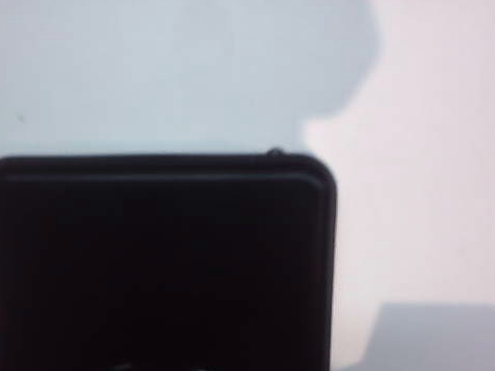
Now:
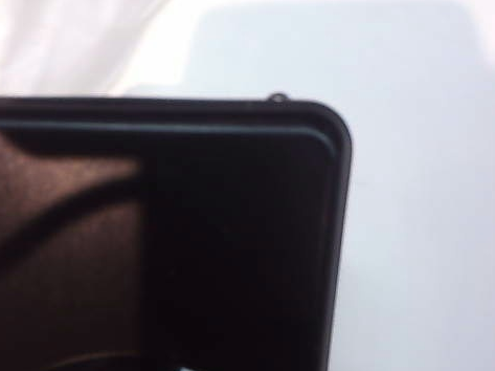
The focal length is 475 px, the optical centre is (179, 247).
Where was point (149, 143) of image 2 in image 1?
moved
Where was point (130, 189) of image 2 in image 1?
moved
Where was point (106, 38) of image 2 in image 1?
out of view
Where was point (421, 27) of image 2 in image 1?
out of view
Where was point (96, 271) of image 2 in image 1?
moved
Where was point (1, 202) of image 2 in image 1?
moved
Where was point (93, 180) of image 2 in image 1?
moved
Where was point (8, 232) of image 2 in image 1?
moved
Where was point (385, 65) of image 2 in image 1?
out of view
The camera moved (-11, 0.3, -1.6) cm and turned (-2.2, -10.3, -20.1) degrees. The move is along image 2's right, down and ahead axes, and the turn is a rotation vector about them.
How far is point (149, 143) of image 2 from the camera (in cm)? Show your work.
In image 1: it moved, so can't triangulate
Depth ≈ 6.9 cm
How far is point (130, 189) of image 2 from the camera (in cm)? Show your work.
In image 1: it moved, so can't triangulate
Depth ≈ 7.0 cm
